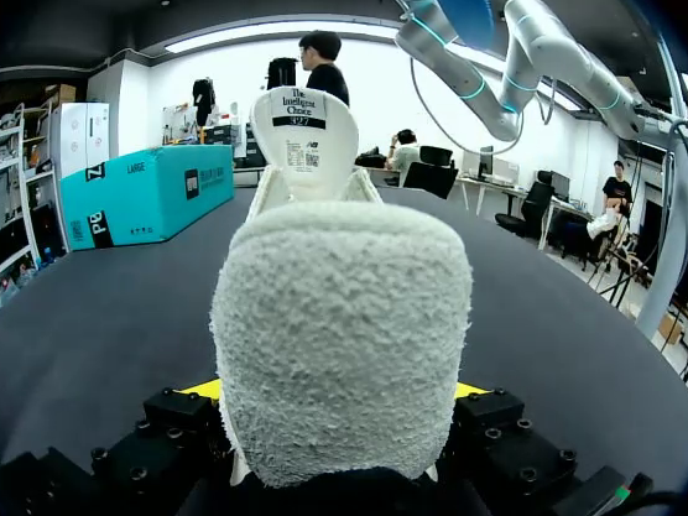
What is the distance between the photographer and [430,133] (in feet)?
9.68

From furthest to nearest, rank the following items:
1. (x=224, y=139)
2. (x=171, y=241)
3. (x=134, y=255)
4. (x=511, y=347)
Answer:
(x=224, y=139) > (x=171, y=241) > (x=134, y=255) > (x=511, y=347)

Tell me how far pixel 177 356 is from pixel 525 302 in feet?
1.11

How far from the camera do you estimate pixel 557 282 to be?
298mm

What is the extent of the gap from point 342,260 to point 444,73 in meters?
0.66

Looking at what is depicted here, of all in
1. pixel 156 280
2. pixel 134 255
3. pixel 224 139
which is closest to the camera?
pixel 156 280

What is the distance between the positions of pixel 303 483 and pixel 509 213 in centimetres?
363.0

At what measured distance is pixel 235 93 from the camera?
2.56 meters

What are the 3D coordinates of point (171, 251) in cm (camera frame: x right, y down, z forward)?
(-25.0, -1.4, 32.2)

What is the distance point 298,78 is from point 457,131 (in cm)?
211.0

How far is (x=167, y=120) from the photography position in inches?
100.22

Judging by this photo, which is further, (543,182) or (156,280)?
(543,182)

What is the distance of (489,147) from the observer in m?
2.67

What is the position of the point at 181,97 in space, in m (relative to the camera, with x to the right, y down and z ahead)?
(-2.096, -2.185, 2.468)

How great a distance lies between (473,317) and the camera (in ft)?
0.71

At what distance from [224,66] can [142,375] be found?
144.80 inches

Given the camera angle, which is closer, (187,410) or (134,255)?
(187,410)

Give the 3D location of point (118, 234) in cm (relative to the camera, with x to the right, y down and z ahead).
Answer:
(-39.5, -5.2, 33.2)

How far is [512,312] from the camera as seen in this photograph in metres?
0.22

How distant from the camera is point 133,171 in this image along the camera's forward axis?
297 mm

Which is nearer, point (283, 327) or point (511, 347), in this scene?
point (283, 327)

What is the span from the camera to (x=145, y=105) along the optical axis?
2.35m

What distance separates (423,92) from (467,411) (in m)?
3.60
